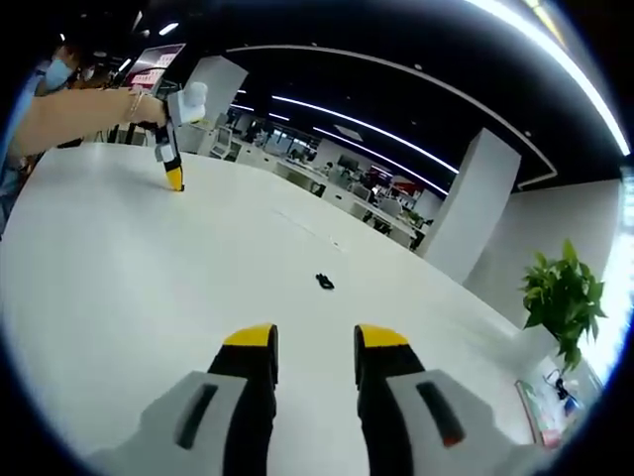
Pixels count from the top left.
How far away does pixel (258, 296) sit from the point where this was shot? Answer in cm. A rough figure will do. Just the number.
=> 22
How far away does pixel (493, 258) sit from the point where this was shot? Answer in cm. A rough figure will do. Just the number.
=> 214
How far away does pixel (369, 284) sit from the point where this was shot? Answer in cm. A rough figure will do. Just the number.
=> 39
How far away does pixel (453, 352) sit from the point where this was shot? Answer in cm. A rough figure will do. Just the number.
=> 27
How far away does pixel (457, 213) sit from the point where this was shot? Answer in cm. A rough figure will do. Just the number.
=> 222
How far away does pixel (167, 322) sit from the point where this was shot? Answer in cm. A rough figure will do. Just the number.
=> 12
